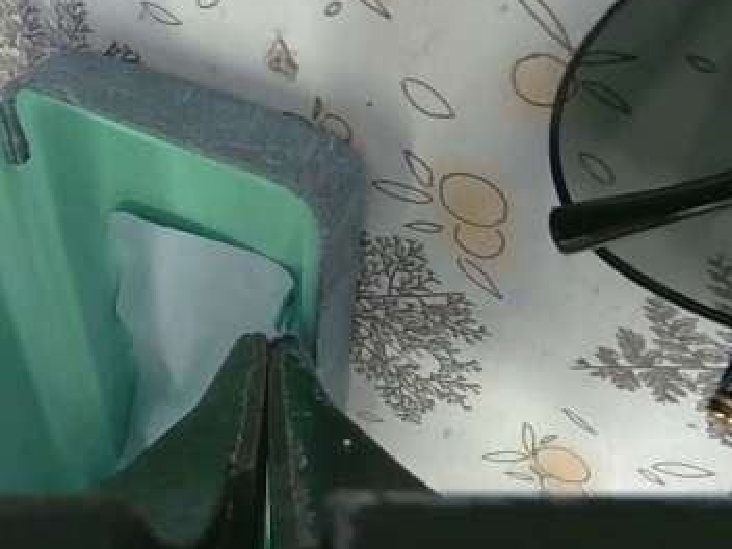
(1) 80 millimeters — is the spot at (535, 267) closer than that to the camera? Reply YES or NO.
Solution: NO.
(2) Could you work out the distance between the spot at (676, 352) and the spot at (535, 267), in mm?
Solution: 24
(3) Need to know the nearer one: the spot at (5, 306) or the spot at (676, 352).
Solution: spot at (676, 352)
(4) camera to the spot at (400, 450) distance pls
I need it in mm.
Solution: 182
